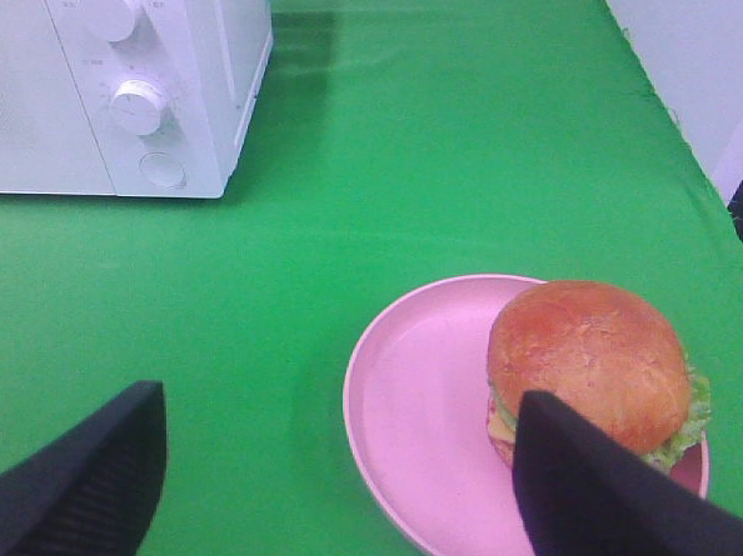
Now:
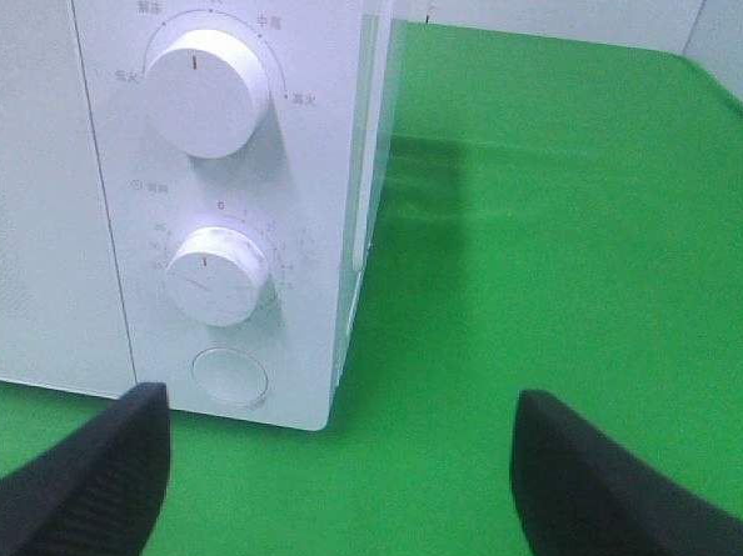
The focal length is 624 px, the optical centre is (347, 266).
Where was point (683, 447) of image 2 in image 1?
[438, 186]
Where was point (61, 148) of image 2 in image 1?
[43, 46]
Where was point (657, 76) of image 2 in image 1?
out of view
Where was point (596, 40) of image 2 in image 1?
out of view
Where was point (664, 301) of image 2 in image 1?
[457, 107]
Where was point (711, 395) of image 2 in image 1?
[466, 158]
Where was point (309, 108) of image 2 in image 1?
[162, 8]
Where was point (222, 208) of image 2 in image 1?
[132, 69]
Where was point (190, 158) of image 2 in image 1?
[108, 43]
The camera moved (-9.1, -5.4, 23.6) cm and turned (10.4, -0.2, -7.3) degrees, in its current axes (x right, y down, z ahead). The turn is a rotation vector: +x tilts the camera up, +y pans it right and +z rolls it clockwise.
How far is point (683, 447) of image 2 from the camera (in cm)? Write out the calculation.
Match in image 1: (438, 186)
Lens distortion: small
Corrected for the turn = (438, 186) rotated by (-10.4, 0.2, 7.3) degrees = (442, 312)
Shift in x = 442 - 683 = -241 px
Pixels from centre = 442 - 347 = 95 px
Depth = (focal length × move right - pixels from centre × move ahead) / shift = (624 × (-9.1) - 95 × 23.6) / (-241) = (-5678.4 - 2242) / (-241) = -7920.4 / (-241) = 32.9 cm
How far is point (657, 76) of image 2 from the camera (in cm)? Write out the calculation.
Match in image 1: out of view, so can't triangulate
Depth by eye ≈ 86.6 cm
